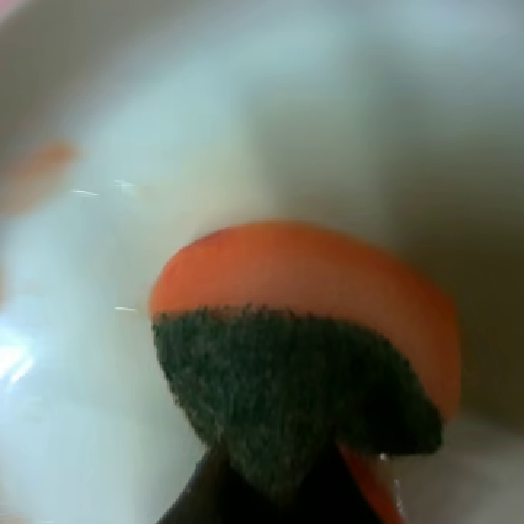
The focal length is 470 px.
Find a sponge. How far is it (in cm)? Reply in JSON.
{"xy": [306, 328], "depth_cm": 8.1}
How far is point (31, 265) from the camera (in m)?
0.09
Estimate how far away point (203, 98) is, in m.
0.08
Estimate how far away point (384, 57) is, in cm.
8.0
